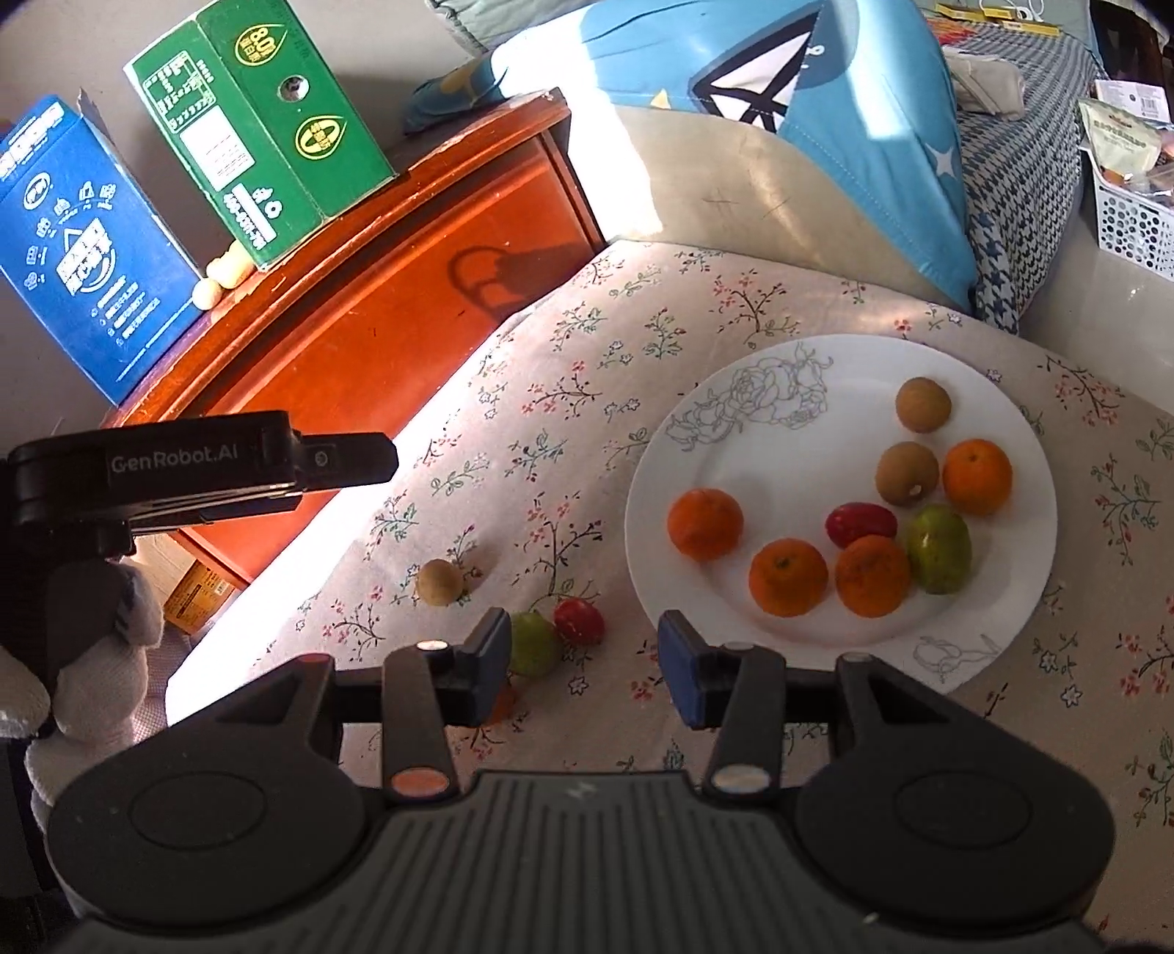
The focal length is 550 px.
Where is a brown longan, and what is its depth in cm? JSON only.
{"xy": [441, 582], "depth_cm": 28.0}
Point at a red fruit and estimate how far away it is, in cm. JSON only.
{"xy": [580, 621], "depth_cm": 23.9}
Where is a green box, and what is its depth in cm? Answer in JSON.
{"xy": [257, 125], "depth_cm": 24.4}
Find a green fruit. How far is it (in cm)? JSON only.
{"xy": [536, 643], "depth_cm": 23.1}
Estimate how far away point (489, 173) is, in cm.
37.7
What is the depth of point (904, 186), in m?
0.22
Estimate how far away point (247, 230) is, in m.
0.28
